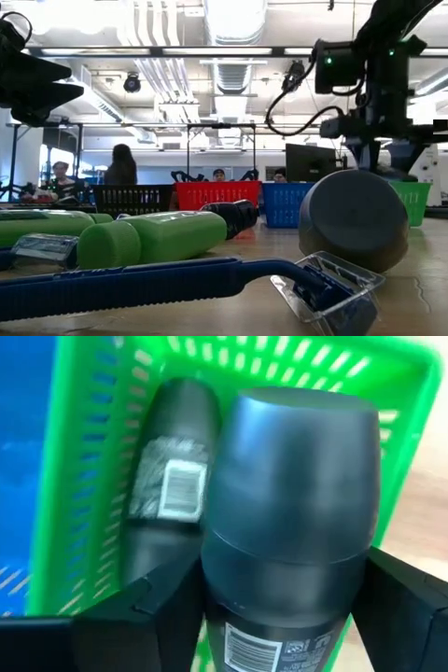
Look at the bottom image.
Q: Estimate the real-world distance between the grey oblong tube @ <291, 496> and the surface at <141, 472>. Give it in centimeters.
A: 7.5 cm.
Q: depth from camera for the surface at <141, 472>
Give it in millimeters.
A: 122 mm.
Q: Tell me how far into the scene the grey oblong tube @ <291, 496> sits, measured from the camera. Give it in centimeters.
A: 6.4 cm.
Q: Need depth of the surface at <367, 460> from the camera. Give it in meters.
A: 0.065 m.
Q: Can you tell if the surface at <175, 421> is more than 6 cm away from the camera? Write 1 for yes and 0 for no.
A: 1
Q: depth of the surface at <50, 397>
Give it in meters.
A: 0.154 m.
